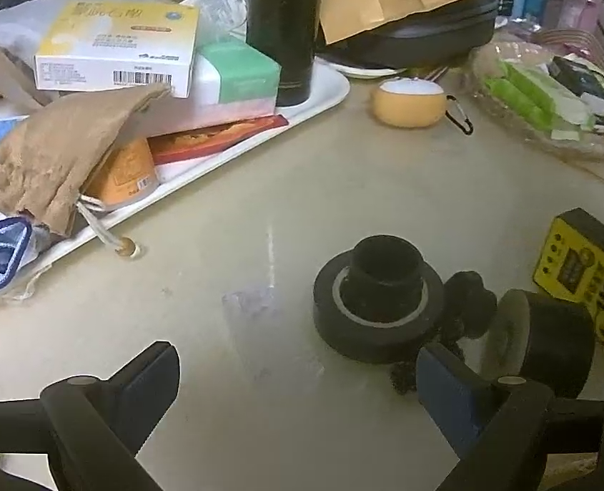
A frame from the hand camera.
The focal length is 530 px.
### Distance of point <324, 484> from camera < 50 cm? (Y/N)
Y

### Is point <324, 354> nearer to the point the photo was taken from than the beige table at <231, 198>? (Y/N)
Y

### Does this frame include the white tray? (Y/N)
Y

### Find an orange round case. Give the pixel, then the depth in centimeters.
<410, 101>, 45 cm

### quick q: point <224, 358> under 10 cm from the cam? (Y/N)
N

